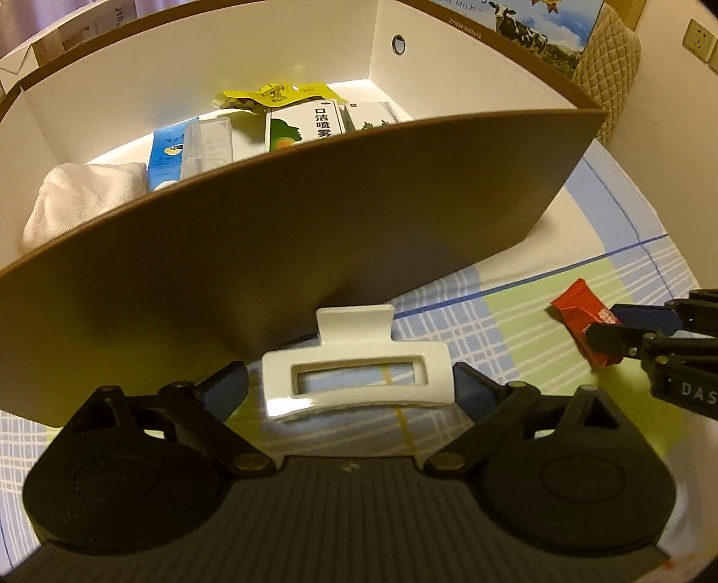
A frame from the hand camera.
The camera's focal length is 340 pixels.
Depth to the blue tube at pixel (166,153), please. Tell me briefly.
I'd estimate 23.0 cm.
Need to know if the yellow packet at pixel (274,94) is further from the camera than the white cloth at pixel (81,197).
yes
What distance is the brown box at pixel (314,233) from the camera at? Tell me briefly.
Somewhere near 10.3 cm.
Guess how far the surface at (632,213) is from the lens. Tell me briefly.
27.1 cm or so.
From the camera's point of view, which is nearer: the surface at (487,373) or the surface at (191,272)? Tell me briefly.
The surface at (191,272) is closest.
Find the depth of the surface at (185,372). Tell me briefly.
Around 14.1 cm.
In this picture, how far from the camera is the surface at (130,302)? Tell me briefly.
Looks like 8.4 cm.
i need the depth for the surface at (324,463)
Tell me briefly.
Depth: 6.0 cm.
